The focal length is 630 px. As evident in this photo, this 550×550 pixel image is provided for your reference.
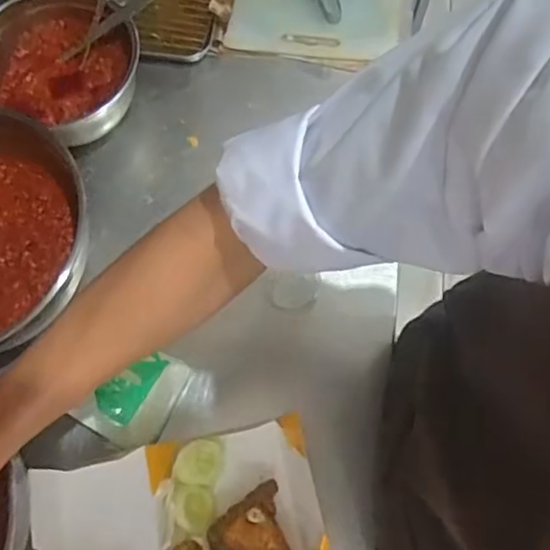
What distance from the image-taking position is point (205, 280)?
416 millimetres

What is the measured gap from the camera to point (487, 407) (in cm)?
32.9

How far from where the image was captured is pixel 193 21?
793 millimetres

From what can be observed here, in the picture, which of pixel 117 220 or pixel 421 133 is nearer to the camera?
pixel 421 133

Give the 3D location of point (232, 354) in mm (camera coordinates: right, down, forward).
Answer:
(-53, 94, 770)

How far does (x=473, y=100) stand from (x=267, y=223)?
0.142 metres

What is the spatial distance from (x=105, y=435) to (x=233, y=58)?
1.567 ft

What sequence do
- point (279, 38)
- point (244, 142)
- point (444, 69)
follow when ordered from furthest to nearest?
point (279, 38) > point (244, 142) > point (444, 69)

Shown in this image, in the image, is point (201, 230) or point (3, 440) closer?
point (201, 230)

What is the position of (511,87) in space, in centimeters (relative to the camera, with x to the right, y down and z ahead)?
(7.8, -6.2, 20.5)

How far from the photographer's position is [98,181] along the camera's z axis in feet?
2.466

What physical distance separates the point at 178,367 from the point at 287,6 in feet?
1.600

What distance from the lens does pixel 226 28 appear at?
76.9cm

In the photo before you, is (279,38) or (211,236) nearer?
(211,236)

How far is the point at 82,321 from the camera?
17.19 inches

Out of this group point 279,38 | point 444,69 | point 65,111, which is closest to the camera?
point 444,69

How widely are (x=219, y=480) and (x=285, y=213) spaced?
383mm

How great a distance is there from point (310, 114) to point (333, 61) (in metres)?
0.494

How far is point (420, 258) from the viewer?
0.319 metres

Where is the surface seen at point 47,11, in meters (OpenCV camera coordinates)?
(-0.268, -0.310, 0.701)

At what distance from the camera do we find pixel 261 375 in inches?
31.02

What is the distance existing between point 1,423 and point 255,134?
0.877 feet

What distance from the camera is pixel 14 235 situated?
2.158 ft
